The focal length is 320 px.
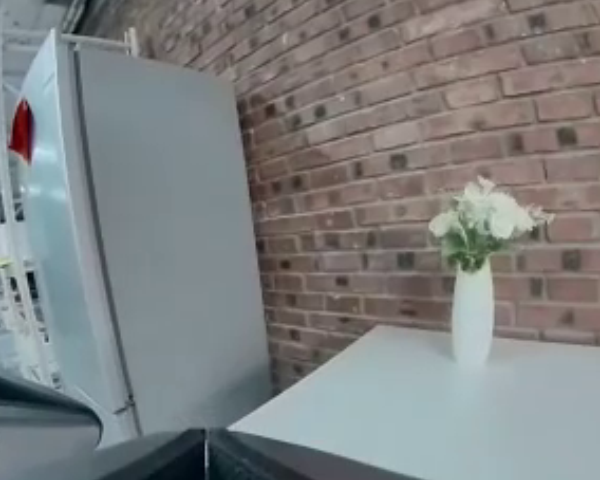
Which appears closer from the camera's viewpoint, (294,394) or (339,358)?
(294,394)

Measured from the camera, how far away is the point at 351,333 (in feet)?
2.972

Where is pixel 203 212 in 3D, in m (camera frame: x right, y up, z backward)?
(-0.247, 0.076, -0.814)

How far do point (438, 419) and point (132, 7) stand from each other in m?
2.016

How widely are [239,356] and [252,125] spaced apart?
727 millimetres

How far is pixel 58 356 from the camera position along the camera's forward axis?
0.759m

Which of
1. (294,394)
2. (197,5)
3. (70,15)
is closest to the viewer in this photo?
(294,394)

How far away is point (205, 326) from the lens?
0.791 meters

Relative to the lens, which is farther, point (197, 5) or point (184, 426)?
point (197, 5)

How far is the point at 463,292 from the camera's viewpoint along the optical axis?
572mm

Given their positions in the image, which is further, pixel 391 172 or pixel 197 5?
pixel 197 5

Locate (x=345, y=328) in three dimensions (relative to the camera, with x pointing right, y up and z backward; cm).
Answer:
(13.6, -25.1, -91.9)

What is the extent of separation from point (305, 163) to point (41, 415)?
890mm

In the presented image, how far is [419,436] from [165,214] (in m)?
0.663

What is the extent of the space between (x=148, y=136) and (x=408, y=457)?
78.3 centimetres

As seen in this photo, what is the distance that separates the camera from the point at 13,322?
129.6cm

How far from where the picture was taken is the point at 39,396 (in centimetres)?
12.2

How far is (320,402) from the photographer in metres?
0.499

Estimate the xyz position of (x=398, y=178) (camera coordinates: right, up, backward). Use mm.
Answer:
(237, 147, -792)

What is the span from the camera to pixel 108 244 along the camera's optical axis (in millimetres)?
577

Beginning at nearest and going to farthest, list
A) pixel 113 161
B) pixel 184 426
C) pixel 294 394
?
pixel 294 394 → pixel 113 161 → pixel 184 426

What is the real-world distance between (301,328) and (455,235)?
2.004ft

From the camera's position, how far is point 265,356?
3.274 feet
